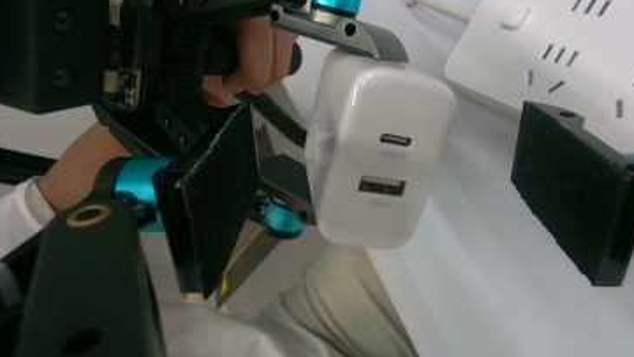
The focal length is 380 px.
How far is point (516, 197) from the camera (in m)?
0.202
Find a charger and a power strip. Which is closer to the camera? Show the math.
Charger: pixel (379, 155), depth ≈ 9.8 cm
Power strip: pixel (617, 34), depth ≈ 16.2 cm
Compare the depths: 9.8 < 16.2
Closer: charger
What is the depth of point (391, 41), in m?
0.120
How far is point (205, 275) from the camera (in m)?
0.080
